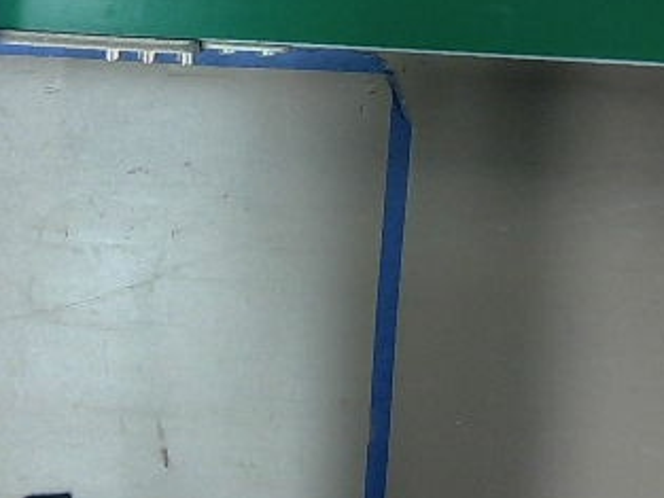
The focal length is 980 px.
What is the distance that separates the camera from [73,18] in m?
0.36

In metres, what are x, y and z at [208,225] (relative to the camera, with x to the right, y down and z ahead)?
(-0.057, -0.011, 0.455)

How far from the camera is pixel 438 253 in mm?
461

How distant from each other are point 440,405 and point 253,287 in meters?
0.11

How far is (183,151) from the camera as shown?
1.462ft

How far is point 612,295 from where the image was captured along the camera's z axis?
1.540 feet

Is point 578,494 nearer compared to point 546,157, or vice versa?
point 546,157

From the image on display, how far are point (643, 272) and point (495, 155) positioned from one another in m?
0.09

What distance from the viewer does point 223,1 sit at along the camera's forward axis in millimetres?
362

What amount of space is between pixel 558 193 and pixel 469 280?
58 millimetres

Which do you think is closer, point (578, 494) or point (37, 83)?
point (37, 83)

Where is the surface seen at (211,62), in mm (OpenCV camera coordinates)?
(-54, -84, 436)

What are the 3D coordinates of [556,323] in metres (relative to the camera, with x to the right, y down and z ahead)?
(0.106, 0.035, 0.472)

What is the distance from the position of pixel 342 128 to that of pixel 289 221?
5.0 cm

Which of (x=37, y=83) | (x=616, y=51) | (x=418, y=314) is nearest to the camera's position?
(x=616, y=51)

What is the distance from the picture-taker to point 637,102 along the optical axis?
1.464ft

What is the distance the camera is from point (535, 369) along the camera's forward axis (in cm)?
47.8

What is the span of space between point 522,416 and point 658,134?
148mm

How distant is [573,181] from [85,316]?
236mm

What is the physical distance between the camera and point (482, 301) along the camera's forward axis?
18.44 inches

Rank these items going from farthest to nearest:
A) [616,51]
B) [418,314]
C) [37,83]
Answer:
[418,314] > [37,83] > [616,51]

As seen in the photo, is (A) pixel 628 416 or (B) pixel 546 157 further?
(A) pixel 628 416

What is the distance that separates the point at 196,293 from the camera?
1.520ft
